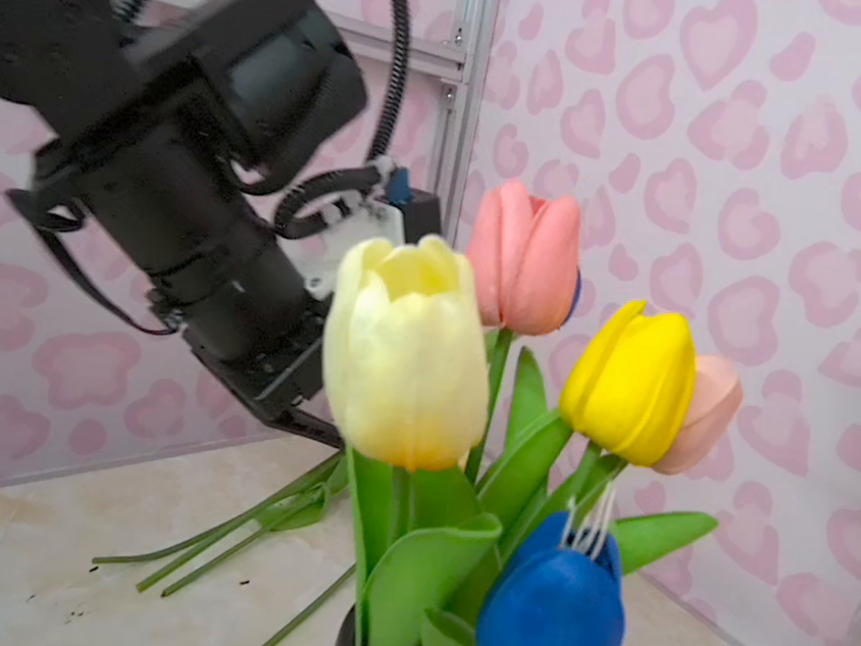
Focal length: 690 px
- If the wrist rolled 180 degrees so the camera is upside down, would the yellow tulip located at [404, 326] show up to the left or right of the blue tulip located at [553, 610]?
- right
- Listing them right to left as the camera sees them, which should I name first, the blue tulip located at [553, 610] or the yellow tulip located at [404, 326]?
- the blue tulip
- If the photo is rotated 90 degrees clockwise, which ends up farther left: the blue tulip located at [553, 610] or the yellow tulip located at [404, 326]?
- the blue tulip
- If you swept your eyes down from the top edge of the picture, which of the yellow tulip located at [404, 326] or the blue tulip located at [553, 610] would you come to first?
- the yellow tulip
